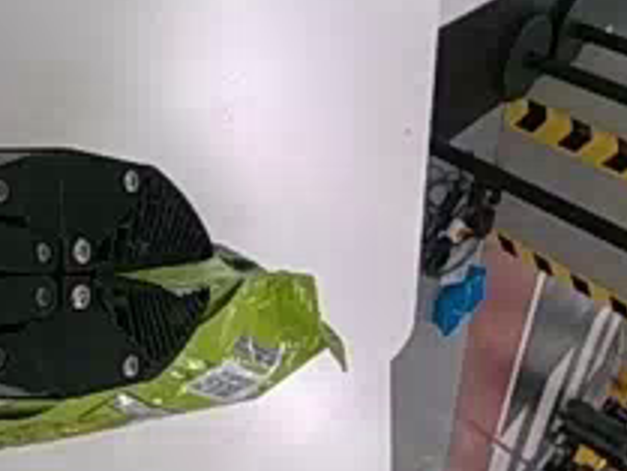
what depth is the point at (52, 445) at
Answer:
44.1 centimeters.
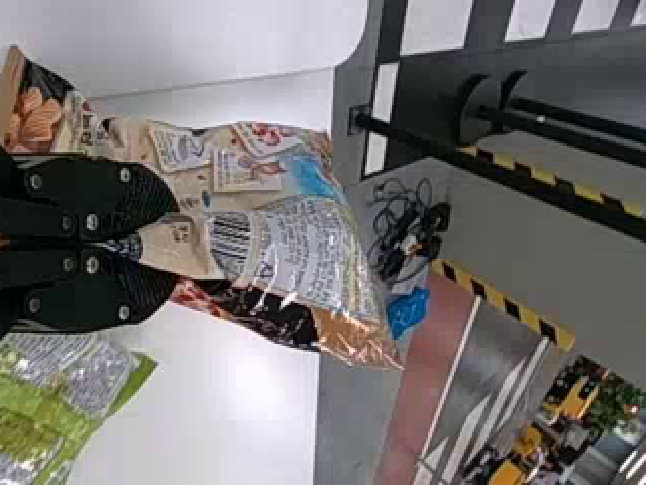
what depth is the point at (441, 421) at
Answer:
443.0 centimeters.
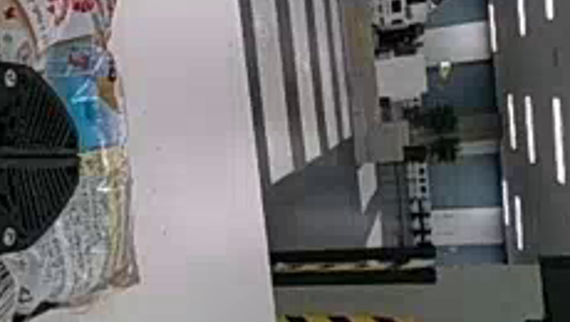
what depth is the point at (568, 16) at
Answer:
714.0 centimeters.
